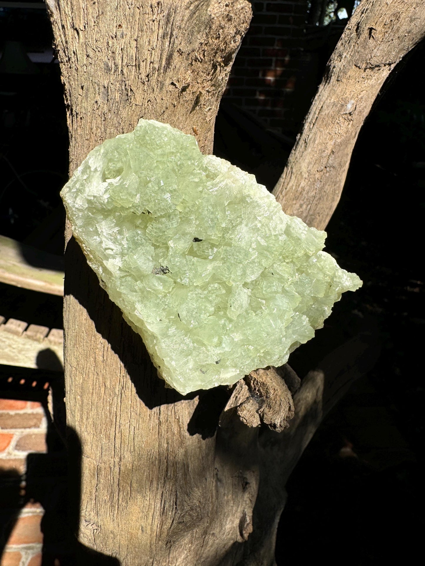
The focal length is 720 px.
For my depth test, please say which of the spot at pixel 113,148 and the spot at pixel 273,390 is the farther object. Reply in plain English.

The spot at pixel 273,390 is farther.

Calculate the distance from the spot at pixel 135,384 to the green prehnite specimen at 199,257. Round it. Reply in plain English.

About 7 centimetres, straight-line.

What's the z-distance of the green prehnite specimen at 199,257 from the camera? Round it. Reply in plain English.

Roughly 30 centimetres.

Can you tell how far the spot at pixel 72,204 is from the camera? Round it. Reply in plain English.

Approximately 30 centimetres.

